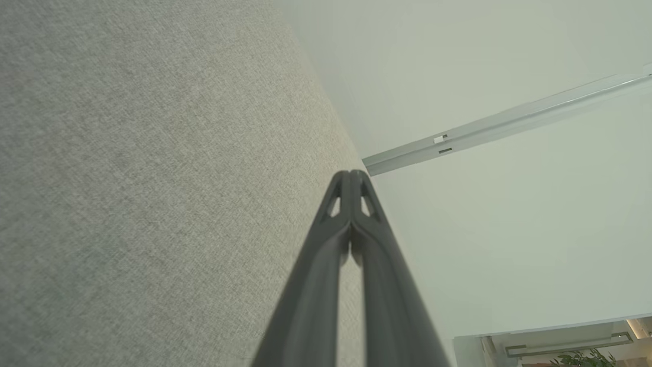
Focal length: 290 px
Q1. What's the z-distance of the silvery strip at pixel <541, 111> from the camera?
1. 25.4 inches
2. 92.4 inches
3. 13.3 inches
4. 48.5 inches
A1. 1. 25.4 inches

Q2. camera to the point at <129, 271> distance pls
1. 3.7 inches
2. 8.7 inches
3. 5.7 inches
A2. 3. 5.7 inches

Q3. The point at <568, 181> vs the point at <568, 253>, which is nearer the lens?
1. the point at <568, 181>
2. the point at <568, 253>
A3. 1. the point at <568, 181>

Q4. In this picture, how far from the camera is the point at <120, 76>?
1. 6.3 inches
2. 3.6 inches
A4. 1. 6.3 inches

